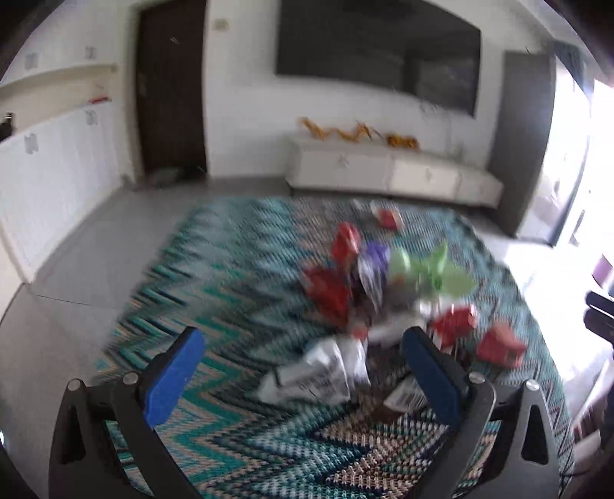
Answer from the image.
Estimate the distance that separates the white printed packet at pixel (319, 369) and the teal zigzag rug at pixel (215, 269). Report lengths in m. Just the number.
0.185
Which is the more faraway one, the teal zigzag rug at pixel (215, 269) or point (339, 170)?
point (339, 170)
What's the depth of the white printed packet at pixel (319, 369) in this frame, in m? Just the number.
0.170
How much farther into the scene does point (198, 185) lie than point (454, 326), in m? Just the number.
1.412
Between point (454, 326) and point (270, 124), what's the distance, in m? Just the number.
1.511
How far off is point (339, 170) from point (136, 351), in m? Just the number.
1.352
Give me the depth of point (224, 373). Report lengths in m. Just the number.
0.185
Tell me the distance between the camera and point (136, 351). Report lengths in m. Just the number.
0.187
